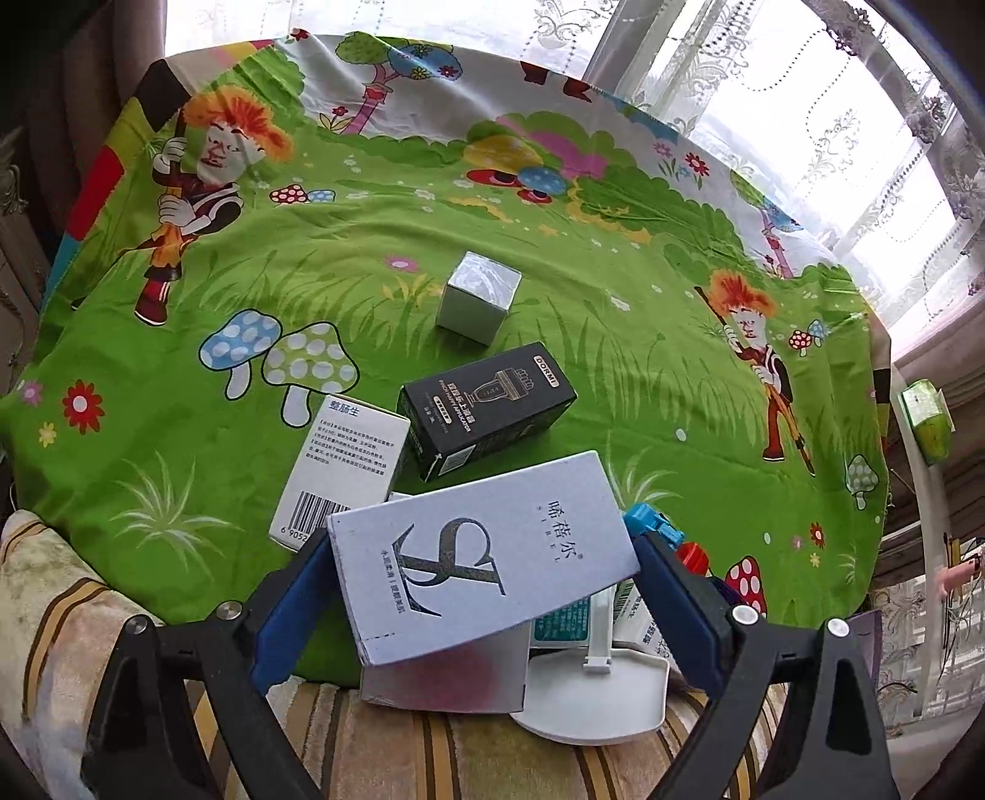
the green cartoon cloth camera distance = 28 cm
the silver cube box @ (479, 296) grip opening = 4 cm
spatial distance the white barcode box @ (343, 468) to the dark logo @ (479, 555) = 7 cm
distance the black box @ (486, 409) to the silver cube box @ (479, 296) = 8 cm
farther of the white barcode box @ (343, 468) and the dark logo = the white barcode box
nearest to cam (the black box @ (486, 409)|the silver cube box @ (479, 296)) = the black box
